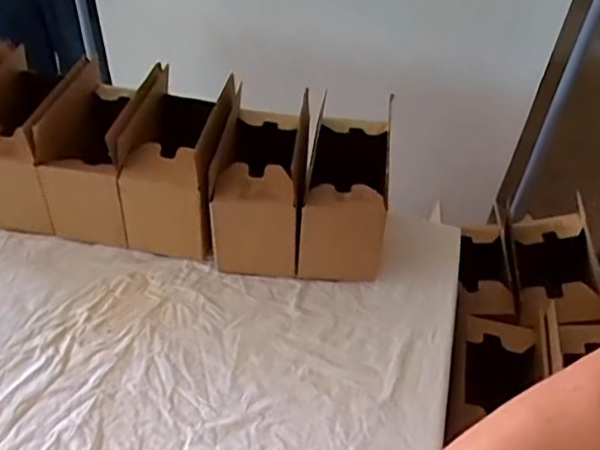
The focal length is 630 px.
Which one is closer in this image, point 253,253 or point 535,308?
point 253,253

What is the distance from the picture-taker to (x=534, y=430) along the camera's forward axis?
33.6cm

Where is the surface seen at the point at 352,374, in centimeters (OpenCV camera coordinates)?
(6.3, 18.0, 76.4)

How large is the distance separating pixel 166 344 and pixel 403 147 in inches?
25.18

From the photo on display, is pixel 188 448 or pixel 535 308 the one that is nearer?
pixel 188 448

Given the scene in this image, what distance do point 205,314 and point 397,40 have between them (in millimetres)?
495

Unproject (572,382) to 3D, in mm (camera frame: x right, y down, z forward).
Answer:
(150, 87, 349)

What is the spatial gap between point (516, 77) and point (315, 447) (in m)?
0.661

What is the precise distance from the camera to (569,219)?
1.052m

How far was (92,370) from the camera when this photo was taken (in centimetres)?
74.7

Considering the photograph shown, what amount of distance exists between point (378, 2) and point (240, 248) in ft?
1.271

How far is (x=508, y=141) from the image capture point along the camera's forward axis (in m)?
1.159

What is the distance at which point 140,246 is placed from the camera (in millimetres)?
884

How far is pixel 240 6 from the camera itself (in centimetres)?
119.6

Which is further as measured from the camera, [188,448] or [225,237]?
[225,237]

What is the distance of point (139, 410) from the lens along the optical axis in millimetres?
712

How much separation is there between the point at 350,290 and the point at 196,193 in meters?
0.247

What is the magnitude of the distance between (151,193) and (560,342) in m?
0.577

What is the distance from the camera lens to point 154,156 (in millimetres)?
811

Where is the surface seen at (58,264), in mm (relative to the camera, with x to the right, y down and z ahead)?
(-333, 54, 869)

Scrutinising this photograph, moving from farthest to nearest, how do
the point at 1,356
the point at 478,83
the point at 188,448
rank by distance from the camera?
the point at 478,83, the point at 1,356, the point at 188,448

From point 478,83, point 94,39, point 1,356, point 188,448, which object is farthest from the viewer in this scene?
point 94,39

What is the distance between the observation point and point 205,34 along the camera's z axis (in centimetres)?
131.9
